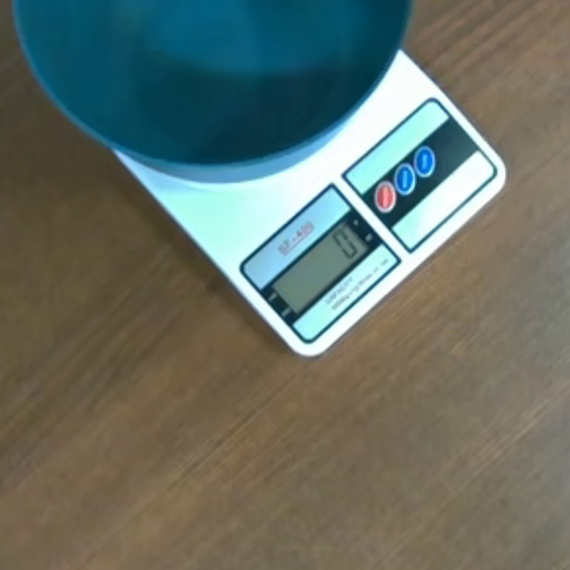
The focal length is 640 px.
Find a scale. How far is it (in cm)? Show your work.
Location: (319, 232)
Opposite edges: (213, 260), (421, 74)
Span in pixels = √((421 - 213)² + (260 - 74)²) = 279 px
Actual span ≈ 15.1 cm
Distance from the camera = focal length × actual span / span in pixels = 640 × 15.1 / 279 = 34.6 cm
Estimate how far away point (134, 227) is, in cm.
35.8
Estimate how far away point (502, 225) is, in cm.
35.7
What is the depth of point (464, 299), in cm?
35.2
